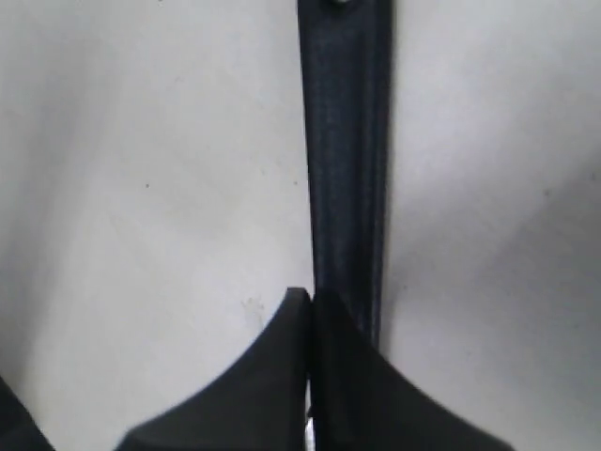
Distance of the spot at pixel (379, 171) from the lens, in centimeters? approx. 12.9 cm
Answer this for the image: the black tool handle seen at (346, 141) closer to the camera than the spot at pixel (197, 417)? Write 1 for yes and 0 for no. 0
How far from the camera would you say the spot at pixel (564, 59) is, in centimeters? approx. 10.9 cm
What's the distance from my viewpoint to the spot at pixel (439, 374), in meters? approx. 0.142 m
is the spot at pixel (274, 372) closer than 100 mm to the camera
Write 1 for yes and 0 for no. 1
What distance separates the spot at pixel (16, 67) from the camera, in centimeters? approx. 21.1 cm
